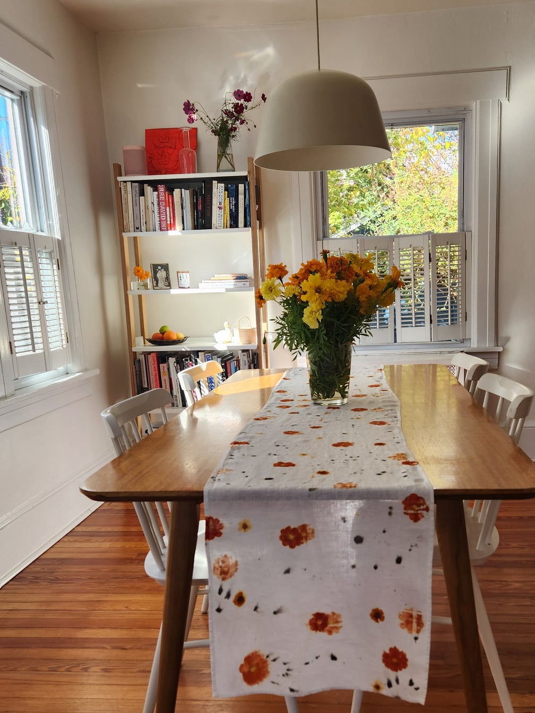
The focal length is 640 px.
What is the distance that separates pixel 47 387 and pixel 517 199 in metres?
2.74

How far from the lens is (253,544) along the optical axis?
1235 mm

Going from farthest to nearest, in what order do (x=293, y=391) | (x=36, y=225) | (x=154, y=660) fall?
(x=36, y=225) → (x=293, y=391) → (x=154, y=660)

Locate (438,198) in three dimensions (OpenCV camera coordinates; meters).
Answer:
(1.02, -0.94, 3.82)

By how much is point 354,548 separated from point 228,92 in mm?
3228

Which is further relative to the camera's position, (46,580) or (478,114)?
(478,114)

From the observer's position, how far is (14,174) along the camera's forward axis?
312cm

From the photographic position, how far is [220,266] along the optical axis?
155 inches

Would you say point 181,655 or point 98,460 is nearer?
point 181,655

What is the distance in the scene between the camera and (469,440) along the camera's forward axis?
4.80 ft

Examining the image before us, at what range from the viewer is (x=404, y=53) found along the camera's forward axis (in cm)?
366

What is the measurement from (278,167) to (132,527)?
6.19ft

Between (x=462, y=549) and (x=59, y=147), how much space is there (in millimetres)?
2929

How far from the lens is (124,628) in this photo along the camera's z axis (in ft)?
7.03

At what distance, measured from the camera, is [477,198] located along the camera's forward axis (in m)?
3.66

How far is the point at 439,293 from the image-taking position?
3.82 m

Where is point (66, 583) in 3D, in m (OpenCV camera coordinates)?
(-0.80, 0.91, 2.54)

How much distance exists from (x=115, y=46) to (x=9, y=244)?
65.2 inches

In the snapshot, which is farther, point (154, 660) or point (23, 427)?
point (23, 427)

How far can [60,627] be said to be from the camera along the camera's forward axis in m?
2.18

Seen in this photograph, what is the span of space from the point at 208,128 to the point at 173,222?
2.04 ft

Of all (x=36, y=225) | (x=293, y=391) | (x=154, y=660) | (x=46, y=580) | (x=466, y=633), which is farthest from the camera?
(x=36, y=225)

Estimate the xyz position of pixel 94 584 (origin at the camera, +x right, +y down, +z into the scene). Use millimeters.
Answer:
(-681, 903, 2500)
